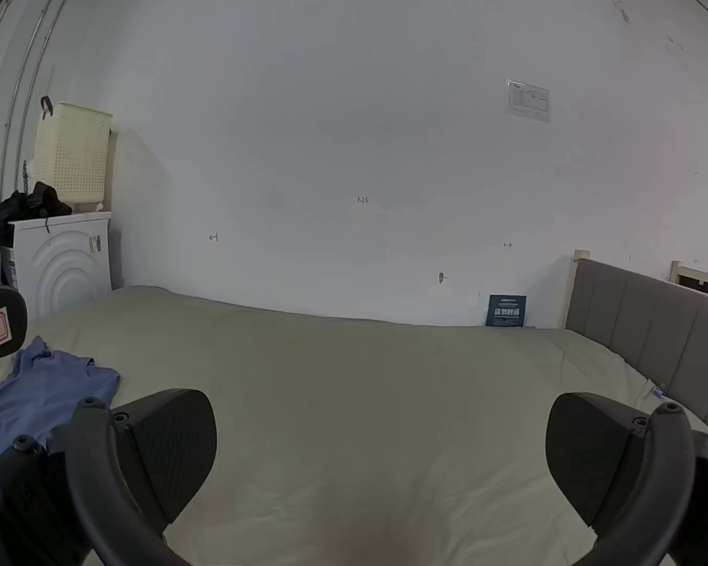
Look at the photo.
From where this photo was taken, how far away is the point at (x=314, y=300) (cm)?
124.2 cm.
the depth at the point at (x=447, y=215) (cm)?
111.7 cm.
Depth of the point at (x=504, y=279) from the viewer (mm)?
1155 mm.
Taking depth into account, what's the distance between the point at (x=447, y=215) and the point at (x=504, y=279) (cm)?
37.3 cm.
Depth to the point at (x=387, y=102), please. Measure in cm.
102.9 cm.
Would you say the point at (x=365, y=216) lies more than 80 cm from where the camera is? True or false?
True.
